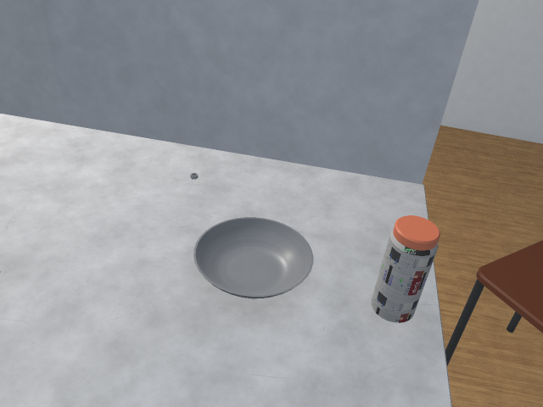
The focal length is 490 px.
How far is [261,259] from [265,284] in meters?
0.054

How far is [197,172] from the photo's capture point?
96.3 centimetres

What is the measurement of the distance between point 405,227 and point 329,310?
0.548 feet

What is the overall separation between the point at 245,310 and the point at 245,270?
0.257ft

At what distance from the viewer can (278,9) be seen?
3.052 ft

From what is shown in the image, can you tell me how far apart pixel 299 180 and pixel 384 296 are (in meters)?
0.368

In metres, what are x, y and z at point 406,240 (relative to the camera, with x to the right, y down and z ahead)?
(0.167, 0.046, 0.602)

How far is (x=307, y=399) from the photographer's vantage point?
573 mm

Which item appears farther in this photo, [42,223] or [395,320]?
[42,223]

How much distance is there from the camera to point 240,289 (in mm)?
705

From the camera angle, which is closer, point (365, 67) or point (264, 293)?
point (264, 293)

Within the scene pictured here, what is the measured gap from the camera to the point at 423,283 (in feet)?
2.112

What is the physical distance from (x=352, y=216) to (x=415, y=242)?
0.946 ft

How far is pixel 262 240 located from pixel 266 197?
144 mm

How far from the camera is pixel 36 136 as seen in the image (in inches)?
40.38

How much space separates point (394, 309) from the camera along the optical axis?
662mm

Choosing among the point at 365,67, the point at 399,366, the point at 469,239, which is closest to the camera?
the point at 399,366

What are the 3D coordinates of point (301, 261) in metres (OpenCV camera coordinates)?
(0.046, 0.088, 0.739)

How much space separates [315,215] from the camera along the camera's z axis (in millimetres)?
876

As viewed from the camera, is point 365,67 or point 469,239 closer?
point 365,67

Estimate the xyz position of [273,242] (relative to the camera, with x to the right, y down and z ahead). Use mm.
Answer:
(3, 62, 783)

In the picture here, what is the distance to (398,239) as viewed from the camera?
61.3 cm

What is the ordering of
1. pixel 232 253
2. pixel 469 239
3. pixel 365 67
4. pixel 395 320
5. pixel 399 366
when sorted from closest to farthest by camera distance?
1. pixel 399 366
2. pixel 395 320
3. pixel 232 253
4. pixel 365 67
5. pixel 469 239
